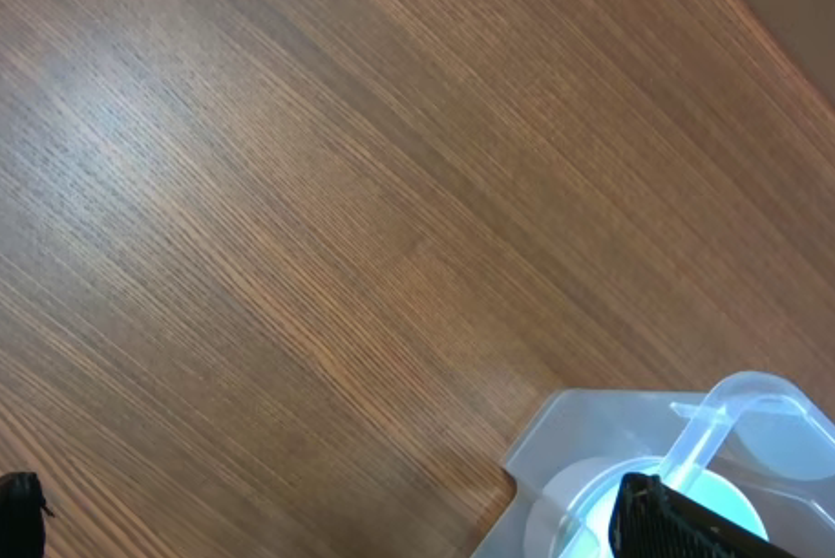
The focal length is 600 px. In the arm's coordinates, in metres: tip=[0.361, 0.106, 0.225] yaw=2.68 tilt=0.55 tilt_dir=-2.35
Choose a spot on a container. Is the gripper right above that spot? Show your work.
Container: pixel (755, 443)
Going straight down, the gripper lands at: (248, 378)
Gap right in the picture: about 0.230 m
Gap up in the picture: about -0.022 m
Picture right, in the arm's axes = (cos(yaw), sin(yaw)) = (cos(2.68), sin(2.68)) = (-0.895, 0.445)
Picture up, in the arm's axes = (-sin(yaw), cos(yaw)) = (-0.445, -0.895)
Move = gap right * picture right + gap up * picture up = 0.230 * (-0.895, 0.445) + (-0.022) * (-0.445, -0.895) = (-0.196, 0.122) m
Goal = tip + move = (0.361, 0.106) + (-0.196, 0.122) = (0.165, 0.228) m
Length of the move = sqrt((-0.196)^2 + 0.122^2) = 0.231 m
Lined up (within 0.02 m)? 0.231 >= 0.02, so no
